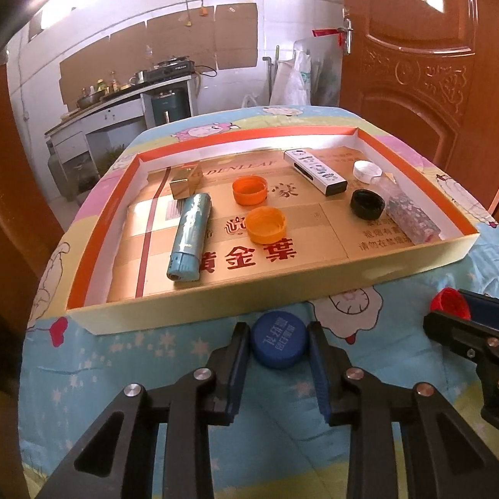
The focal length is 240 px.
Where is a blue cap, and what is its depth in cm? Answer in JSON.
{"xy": [279, 340], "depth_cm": 11.1}
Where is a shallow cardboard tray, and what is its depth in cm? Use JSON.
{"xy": [282, 295], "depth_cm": 12.7}
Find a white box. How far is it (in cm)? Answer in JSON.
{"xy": [315, 172], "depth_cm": 20.7}
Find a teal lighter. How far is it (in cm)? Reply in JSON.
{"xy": [190, 235], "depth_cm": 15.7}
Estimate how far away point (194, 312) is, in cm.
12.0
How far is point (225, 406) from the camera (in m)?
0.067
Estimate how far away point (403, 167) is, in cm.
21.4
